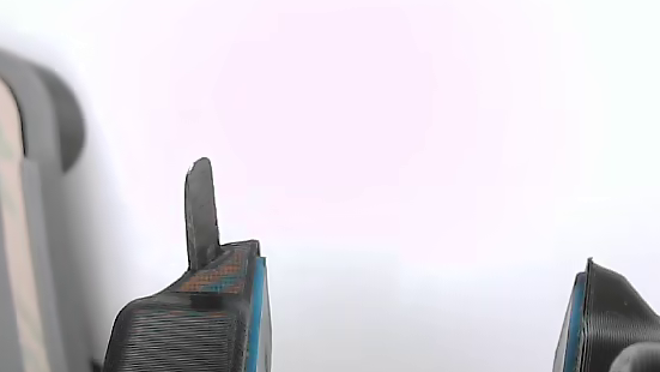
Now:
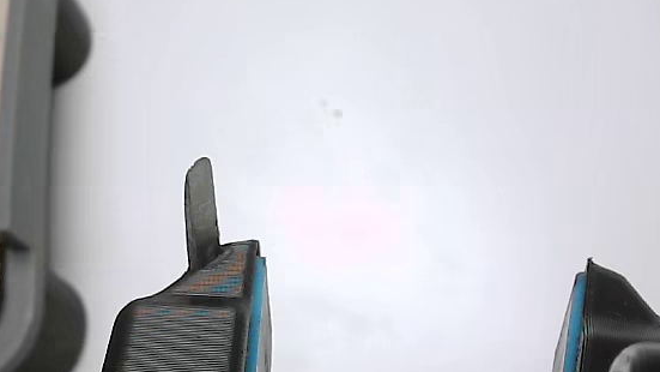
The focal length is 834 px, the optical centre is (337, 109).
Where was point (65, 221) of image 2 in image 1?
[91, 314]
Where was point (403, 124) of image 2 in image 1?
[398, 214]
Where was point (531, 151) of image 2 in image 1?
[514, 236]
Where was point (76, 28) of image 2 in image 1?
[70, 133]
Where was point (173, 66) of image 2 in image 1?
[171, 156]
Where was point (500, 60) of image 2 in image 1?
[491, 144]
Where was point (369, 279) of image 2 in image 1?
[371, 357]
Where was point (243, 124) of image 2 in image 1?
[248, 217]
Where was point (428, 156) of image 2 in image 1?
[421, 245]
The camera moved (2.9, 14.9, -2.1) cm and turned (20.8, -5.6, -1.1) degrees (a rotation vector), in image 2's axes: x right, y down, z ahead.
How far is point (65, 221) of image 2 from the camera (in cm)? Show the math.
Match in image 1: (91, 314)
Lens distortion: too large to triangulate
Depth by eye: about 29.5 cm
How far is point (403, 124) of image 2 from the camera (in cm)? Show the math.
Match in image 1: (398, 214)
Lens distortion: small
With the camera's turn undone = (398, 214) rotated by (-20.8, 5.6, 1.1) degrees = (489, 558)
Shift in y = 558 - 124 = 434 px
Pixels from centre = 558 - 109 = 449 px
Depth = (focal length * move down - pixels from centre * move ahead) / shift = (834 * 14.9 - 449 * (-2.1)) / 434 = (12426.6 - (-942.9)) / 434 = 13369.5 / 434 = 30.8 cm
